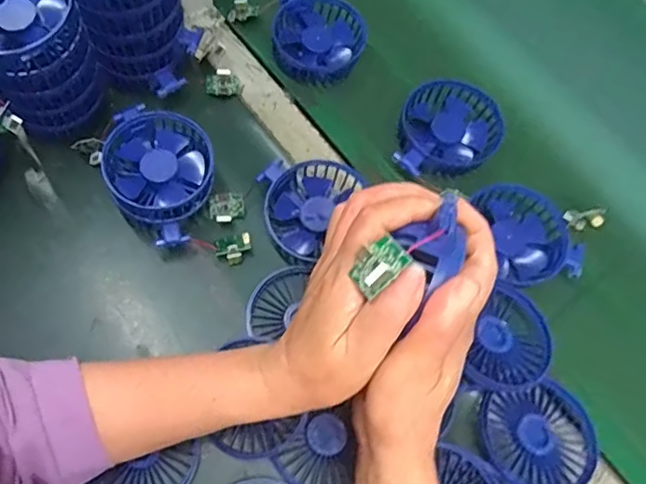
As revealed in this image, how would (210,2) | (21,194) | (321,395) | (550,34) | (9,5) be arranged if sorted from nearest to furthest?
(321,395) < (9,5) < (21,194) < (210,2) < (550,34)

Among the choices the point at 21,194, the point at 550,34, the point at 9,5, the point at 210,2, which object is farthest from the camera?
the point at 550,34

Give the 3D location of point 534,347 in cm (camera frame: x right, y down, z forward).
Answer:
(15.8, 8.2, 45.8)

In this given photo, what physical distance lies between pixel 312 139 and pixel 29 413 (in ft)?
1.09

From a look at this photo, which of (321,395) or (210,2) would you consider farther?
(210,2)

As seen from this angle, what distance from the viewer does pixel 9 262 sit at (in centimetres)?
44.1

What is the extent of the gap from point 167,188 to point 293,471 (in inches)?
9.48

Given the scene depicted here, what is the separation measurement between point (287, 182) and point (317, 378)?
0.21 metres

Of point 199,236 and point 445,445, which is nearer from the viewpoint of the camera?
point 445,445

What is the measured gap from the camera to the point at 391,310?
299 millimetres

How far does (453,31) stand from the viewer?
2.083ft

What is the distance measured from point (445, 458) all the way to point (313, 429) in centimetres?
9.6

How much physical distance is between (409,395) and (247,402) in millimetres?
98

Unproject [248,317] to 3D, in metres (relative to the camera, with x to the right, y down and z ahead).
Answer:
(-0.062, 0.062, 0.441)

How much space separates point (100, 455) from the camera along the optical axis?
0.34 meters

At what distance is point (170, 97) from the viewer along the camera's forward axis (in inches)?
19.37

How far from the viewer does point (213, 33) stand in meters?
0.53

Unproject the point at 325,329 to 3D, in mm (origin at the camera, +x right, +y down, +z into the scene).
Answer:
(0, 49, 309)

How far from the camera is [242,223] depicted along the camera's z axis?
47.8 cm

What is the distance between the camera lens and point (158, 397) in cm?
33.4

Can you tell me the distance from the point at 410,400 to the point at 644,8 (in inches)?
21.17

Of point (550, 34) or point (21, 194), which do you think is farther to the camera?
point (550, 34)

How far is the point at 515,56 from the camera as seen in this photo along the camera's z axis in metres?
0.63
